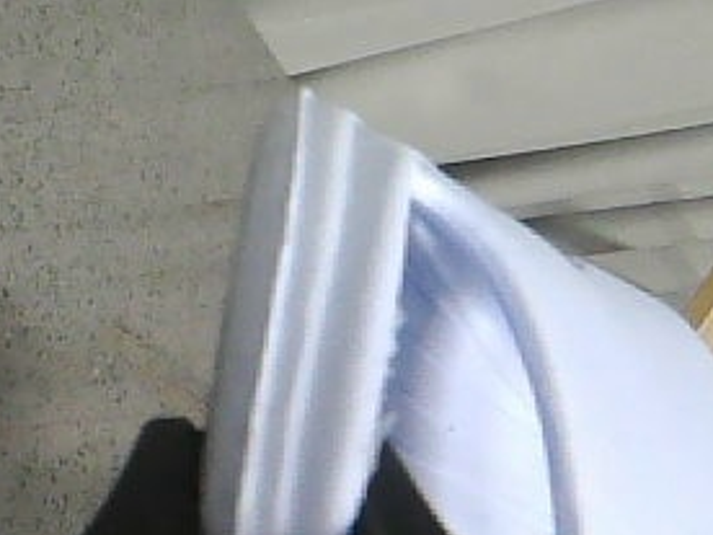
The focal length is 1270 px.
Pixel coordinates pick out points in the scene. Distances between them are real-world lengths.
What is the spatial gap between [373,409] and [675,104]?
2.767 ft

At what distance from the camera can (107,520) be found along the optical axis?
0.09 m

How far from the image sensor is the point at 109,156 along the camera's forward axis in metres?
0.49

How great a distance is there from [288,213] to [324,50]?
660mm

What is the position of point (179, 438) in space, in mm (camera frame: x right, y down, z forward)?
(-15, 14, 107)

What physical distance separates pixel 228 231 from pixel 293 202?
52.3cm

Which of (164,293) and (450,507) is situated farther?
(164,293)

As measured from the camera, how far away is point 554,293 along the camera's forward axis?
0.538 feet

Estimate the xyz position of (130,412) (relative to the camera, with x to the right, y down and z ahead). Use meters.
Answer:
(-0.086, 0.055, 0.486)

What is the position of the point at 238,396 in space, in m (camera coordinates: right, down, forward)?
(-0.010, 0.010, 0.104)

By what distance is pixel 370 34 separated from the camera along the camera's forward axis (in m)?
0.74

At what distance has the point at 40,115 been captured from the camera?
1.434 feet

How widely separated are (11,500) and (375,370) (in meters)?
0.31

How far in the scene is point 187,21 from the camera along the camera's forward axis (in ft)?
2.00

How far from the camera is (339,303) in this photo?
10.9cm

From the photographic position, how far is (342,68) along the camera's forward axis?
31.87 inches

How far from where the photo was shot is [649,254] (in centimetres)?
123.3

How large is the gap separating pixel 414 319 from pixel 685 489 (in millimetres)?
43
